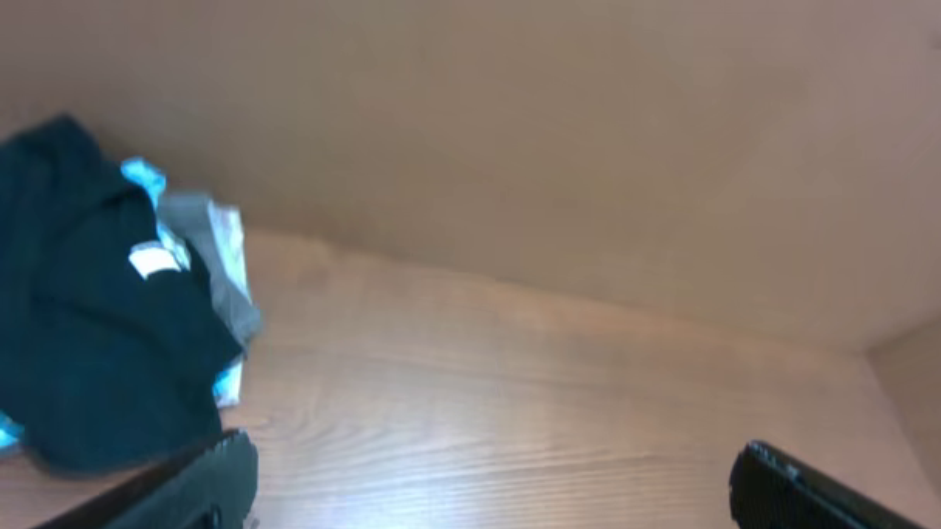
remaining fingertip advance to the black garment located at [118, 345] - 276mm.
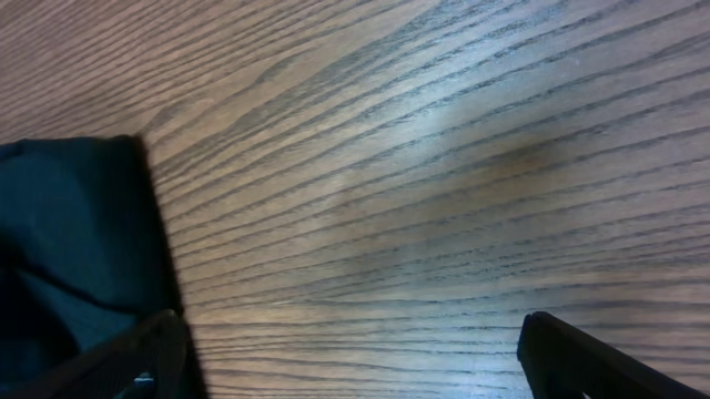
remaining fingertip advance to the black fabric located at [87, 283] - 87mm.
